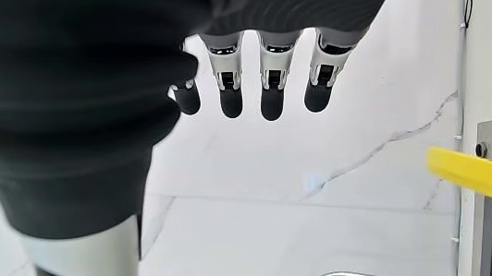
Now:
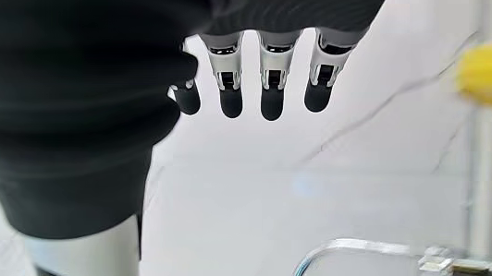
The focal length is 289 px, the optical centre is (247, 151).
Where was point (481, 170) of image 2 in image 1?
[466, 212]
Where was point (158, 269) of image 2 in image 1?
out of view
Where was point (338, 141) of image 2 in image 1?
[338, 179]
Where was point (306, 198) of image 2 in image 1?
[308, 230]
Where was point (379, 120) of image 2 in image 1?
[375, 161]
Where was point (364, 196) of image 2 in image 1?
[362, 229]
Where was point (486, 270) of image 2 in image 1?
out of view
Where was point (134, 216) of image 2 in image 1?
on the gripper
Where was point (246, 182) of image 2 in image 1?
[253, 212]
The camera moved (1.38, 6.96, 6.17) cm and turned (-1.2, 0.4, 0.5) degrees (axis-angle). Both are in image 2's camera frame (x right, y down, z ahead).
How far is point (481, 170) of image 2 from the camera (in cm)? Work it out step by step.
Same point in image 1: (466, 212)
Lens distortion: small
Without the rotation = (466, 212) rotated by (1.2, -0.4, -0.5) degrees = (462, 204)
Parallax in y = 204 − 170 = 34 px
Pixels from centre = 204 − 151 = 53 px
Depth = (focal length × move down − pixels from centre × move ahead) ÷ parallax = (289 × 6.96 − 53 × 6.17) ÷ 34 = (2011.44 − 327.01) ÷ 34 = 1684.43 ÷ 34 = 49.5 cm
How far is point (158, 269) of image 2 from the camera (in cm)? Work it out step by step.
Same point in image 1: out of view, so can't triangulate
Depth by eye ≈ 79.6 cm
